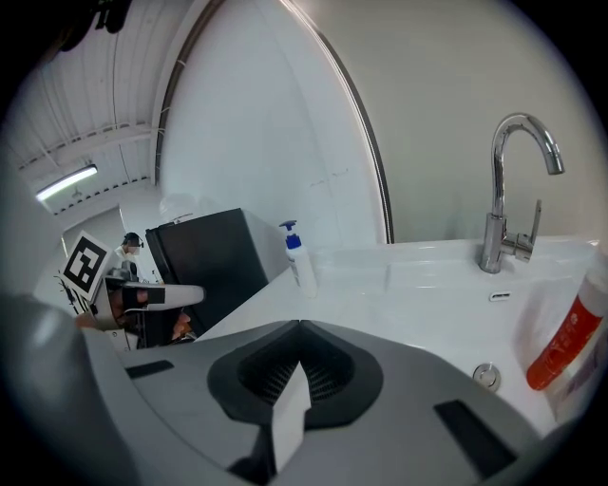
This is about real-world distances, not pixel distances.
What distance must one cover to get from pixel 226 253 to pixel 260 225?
0.185m

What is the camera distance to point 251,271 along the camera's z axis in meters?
0.637

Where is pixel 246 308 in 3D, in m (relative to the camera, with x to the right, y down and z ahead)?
(-0.125, 0.139, 0.290)

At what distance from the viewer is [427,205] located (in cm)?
33.1

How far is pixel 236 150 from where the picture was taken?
1.666ft

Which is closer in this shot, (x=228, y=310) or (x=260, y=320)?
(x=260, y=320)

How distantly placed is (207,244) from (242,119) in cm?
51.0

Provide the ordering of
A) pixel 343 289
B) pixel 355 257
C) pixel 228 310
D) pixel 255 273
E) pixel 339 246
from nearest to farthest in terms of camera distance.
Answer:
pixel 343 289 → pixel 355 257 → pixel 339 246 → pixel 228 310 → pixel 255 273

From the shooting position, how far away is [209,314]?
0.470m

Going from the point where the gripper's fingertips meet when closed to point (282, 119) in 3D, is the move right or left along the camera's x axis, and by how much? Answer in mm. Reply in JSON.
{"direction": "left", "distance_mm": 55}

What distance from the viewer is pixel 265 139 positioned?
410mm

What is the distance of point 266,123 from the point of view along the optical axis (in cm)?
38.4

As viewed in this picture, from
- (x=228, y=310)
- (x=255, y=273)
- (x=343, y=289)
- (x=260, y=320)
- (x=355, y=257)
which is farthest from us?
(x=255, y=273)

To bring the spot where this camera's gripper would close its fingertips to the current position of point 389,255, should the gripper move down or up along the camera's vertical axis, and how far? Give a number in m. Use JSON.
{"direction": "up", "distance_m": 0.027}

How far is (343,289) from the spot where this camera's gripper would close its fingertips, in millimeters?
236

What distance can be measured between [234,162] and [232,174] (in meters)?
0.054

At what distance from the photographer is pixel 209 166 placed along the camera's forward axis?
677 millimetres

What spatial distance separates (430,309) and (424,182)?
335mm

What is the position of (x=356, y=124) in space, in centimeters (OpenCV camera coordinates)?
(12.9, -29.1, 27.4)

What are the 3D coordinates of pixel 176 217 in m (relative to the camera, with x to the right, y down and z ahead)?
(-0.826, -0.179, 0.747)

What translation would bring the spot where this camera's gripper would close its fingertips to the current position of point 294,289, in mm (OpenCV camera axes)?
(-16, 59, 243)

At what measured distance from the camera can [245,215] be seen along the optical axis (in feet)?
2.045

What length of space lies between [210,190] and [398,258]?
98.0cm

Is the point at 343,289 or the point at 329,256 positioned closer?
the point at 343,289

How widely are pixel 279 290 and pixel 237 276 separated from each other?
0.324m

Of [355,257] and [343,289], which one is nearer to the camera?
[343,289]

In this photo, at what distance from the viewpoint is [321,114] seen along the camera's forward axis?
11.30 inches
